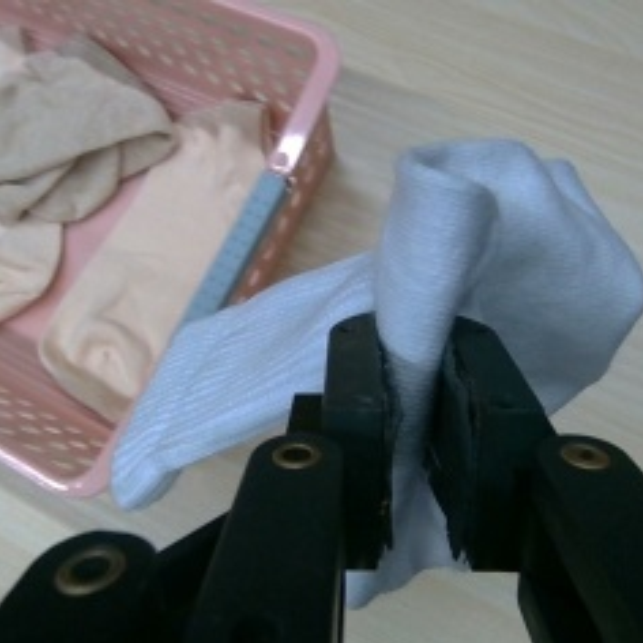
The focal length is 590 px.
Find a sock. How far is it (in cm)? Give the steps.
Pixel: (126, 301)
Endpoints: (74, 393), (238, 101)
Size in the image = sqrt((238 - 74)^2 + (393 - 101)^2) = 335 px
True size ≈ 17.4 cm
Distance = focal length * true size / size in the image = 590 * 17.4 / 335 = 30.6 cm
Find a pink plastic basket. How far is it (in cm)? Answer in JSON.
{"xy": [211, 50], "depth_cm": 29.2}
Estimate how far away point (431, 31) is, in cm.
33.4
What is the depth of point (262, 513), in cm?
6.1
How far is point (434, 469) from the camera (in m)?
0.10
